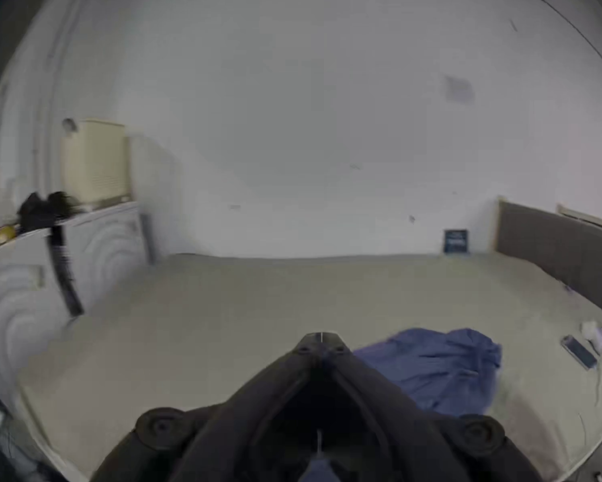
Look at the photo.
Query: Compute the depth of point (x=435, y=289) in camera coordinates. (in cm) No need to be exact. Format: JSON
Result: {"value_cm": 75}
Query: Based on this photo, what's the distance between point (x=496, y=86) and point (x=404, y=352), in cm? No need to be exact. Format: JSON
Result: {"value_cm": 169}
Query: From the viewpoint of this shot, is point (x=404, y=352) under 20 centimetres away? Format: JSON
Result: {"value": false}
